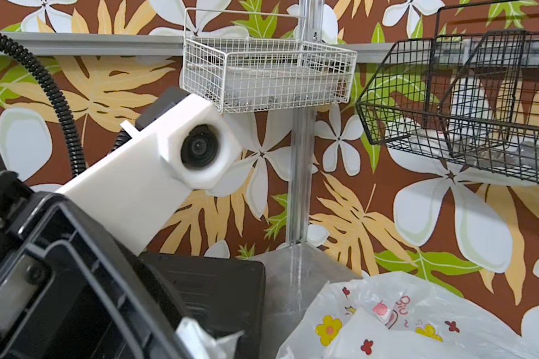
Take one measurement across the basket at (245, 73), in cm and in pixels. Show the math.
True size ~ 29.6 cm
Edge pixels: (183, 58), (353, 70)
Apparent size = sqrt((353 - 183)**2 + (70 - 58)**2) = 170 px
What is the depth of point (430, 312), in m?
0.52
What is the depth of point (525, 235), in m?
0.48
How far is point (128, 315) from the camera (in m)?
0.10
